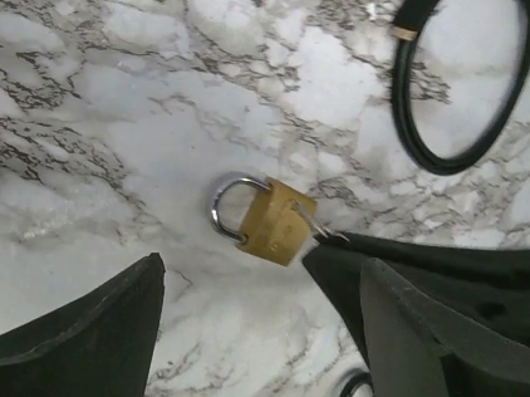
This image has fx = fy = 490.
How much jaw opening does the brass padlock require, in centimetres? Answer in JSON. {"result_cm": 3.6}
What distance separates the brass padlock from the camera, in centimetres? Answer in JSON. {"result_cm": 23.2}
